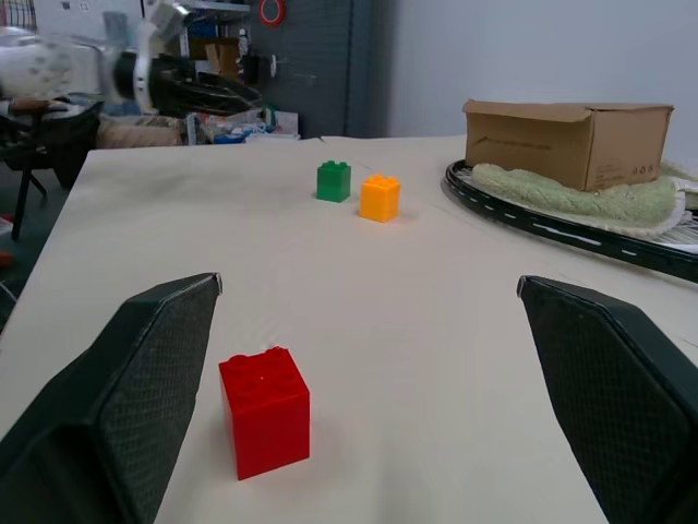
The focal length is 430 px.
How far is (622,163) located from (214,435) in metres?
0.508

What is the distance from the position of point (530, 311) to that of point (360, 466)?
0.118 m

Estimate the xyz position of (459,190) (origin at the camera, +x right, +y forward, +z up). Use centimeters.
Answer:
(13.6, 50.6, 8.2)

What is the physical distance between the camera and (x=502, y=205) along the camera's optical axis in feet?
1.480

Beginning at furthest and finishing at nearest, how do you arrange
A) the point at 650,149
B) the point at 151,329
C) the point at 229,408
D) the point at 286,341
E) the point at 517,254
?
the point at 650,149 > the point at 517,254 > the point at 286,341 > the point at 229,408 > the point at 151,329

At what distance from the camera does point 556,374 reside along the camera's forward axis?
0.084 m

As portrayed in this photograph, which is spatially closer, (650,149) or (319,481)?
(319,481)

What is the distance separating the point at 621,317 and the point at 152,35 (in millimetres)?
472

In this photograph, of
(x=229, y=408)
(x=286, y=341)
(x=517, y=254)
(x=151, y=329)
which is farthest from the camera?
(x=517, y=254)

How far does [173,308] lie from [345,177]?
43.5cm

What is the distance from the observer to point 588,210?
43.7 centimetres

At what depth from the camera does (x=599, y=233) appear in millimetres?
382

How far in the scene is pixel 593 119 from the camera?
0.446m

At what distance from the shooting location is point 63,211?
42.2cm

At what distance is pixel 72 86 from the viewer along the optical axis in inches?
16.39

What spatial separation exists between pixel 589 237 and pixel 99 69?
0.489 meters

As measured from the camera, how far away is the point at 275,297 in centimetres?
30.0

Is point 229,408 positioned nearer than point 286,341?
Yes

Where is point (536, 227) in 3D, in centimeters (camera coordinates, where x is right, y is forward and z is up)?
(18.8, 41.9, 3.2)

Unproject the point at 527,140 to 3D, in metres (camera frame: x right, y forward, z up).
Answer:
(0.225, 0.524, 0.147)

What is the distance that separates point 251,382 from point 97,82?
391mm

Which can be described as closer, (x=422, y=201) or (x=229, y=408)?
(x=229, y=408)

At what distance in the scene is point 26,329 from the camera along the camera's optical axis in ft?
0.846
